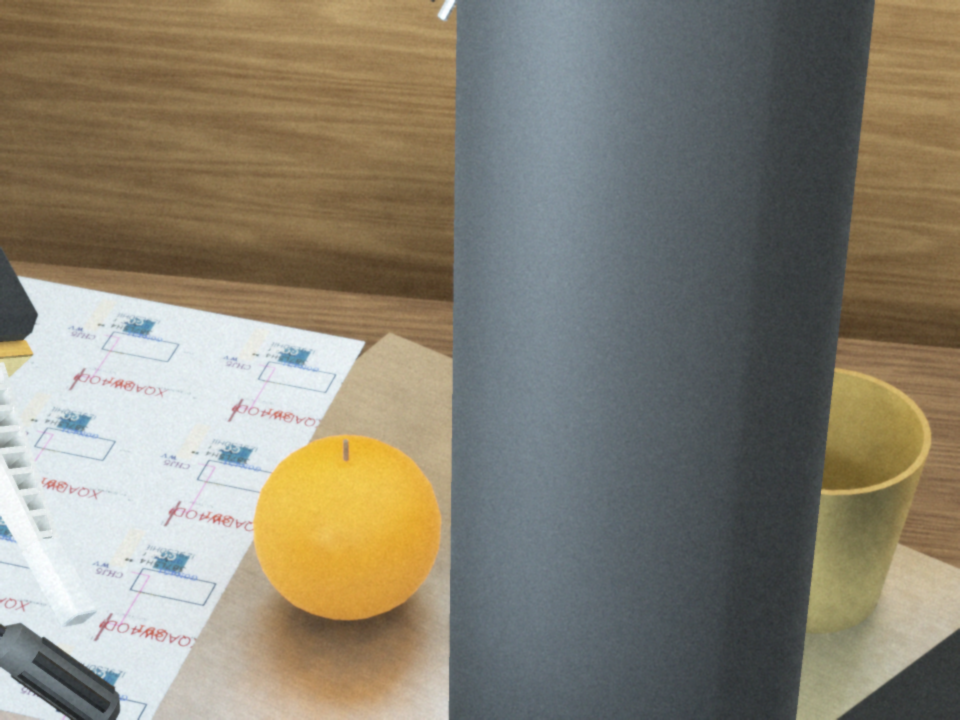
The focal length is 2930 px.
lens-to-spot at column 492, row 510 distance: 61.4 cm
3D dist the spot at column 853, row 288 to the spot at column 115, row 20: 43.6 cm
the spot at column 697, row 535 range from camera: 60.2 cm
range to the spot at column 853, row 288: 164.1 cm
